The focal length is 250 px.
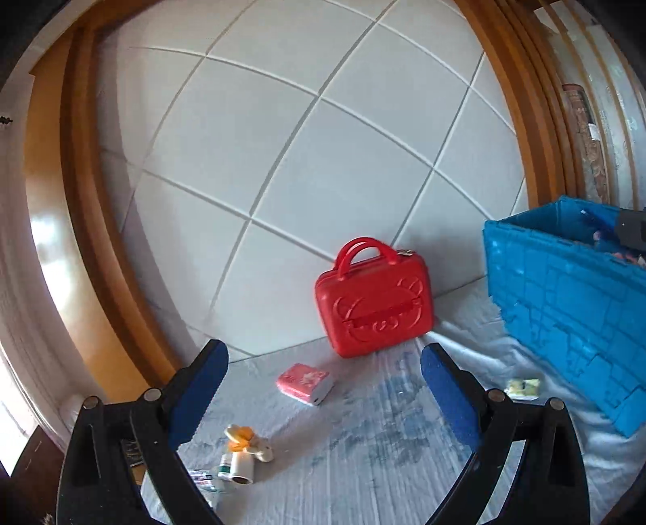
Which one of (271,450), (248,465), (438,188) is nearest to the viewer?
(248,465)

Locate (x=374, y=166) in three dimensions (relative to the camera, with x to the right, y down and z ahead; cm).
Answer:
(15.6, -31.7, 67.6)

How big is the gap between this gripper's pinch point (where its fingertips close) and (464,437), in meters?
0.09

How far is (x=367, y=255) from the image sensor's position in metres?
0.70

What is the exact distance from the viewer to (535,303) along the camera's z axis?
1.137 feet

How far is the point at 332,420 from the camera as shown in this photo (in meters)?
0.48

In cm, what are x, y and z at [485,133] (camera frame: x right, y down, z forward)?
(60.7, -52.3, 66.7)

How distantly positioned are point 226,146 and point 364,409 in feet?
2.52

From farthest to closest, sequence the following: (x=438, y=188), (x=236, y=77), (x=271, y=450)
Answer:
(x=438, y=188)
(x=236, y=77)
(x=271, y=450)

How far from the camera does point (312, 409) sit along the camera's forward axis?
0.52m

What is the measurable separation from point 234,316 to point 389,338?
1.581 feet

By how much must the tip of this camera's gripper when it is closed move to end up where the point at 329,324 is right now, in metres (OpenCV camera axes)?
(0.019, 0.092, 0.479)

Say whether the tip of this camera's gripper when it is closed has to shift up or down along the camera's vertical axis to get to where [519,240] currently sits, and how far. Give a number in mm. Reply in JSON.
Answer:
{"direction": "up", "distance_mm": 98}

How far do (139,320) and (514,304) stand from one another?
101.2 centimetres

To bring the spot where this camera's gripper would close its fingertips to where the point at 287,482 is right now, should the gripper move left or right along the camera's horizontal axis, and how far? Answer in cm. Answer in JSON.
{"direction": "left", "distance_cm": 6.6}

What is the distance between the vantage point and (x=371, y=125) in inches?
25.11

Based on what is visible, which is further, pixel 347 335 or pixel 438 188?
pixel 438 188

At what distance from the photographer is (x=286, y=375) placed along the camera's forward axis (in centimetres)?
58.5

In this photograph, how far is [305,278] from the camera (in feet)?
2.47

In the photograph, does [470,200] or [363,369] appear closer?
[363,369]

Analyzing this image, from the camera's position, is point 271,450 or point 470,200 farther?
point 470,200

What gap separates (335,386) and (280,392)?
15.0 centimetres

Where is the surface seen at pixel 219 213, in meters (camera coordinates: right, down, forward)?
(-0.300, -0.173, 0.664)

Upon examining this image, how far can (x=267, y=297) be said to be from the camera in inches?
29.75

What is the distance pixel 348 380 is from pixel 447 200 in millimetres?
640

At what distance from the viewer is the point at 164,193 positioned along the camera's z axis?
619 mm

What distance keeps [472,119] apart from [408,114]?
28.0 cm
